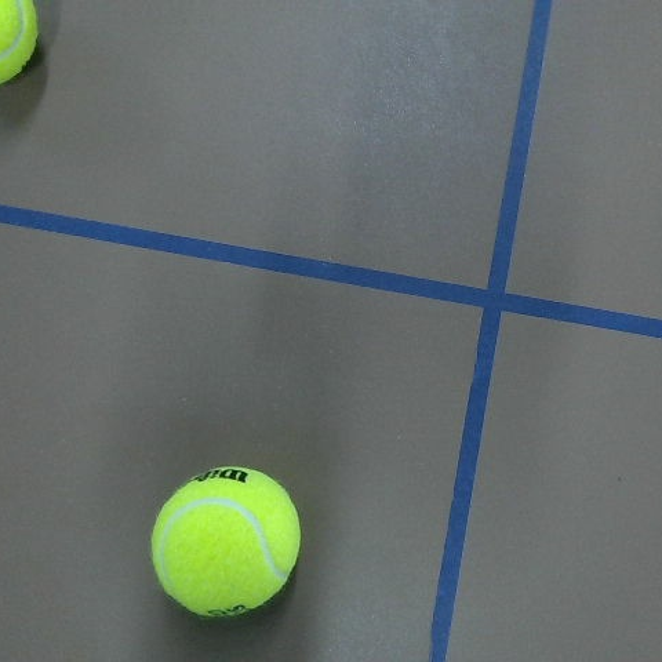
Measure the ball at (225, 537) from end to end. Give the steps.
True size ≈ 6.6 cm
Edges: (225, 466), (225, 615)
Apparent size = 615 − 466 = 149 px
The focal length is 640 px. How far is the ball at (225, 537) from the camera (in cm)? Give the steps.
Distance = focal length × true size / apparent size = 640 × 6.6 / 149 = 28.3 cm
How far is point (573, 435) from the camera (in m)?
0.347
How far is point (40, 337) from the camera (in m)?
0.351
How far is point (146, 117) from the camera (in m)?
0.361
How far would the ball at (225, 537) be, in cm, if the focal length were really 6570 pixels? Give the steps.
Distance = focal length × true size / apparent size = 6570 × 6.6 / 149 = 291.0 cm
